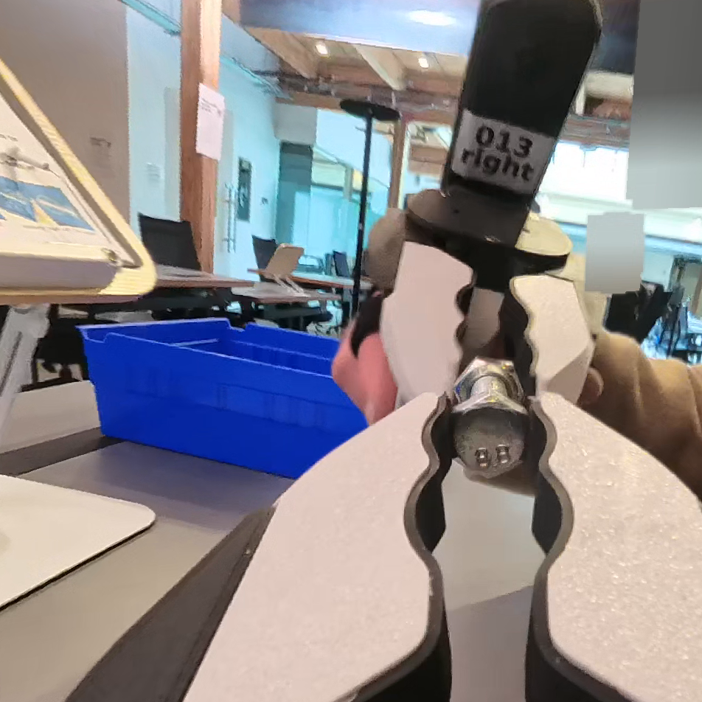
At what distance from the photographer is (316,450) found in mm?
532

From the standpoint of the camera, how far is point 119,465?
558 millimetres

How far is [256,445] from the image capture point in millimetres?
560

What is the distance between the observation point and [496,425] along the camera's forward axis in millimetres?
120

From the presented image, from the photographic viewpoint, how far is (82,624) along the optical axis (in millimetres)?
326

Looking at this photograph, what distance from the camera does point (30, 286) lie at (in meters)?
0.39

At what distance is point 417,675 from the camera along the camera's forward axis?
6.4 cm

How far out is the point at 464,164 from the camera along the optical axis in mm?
273
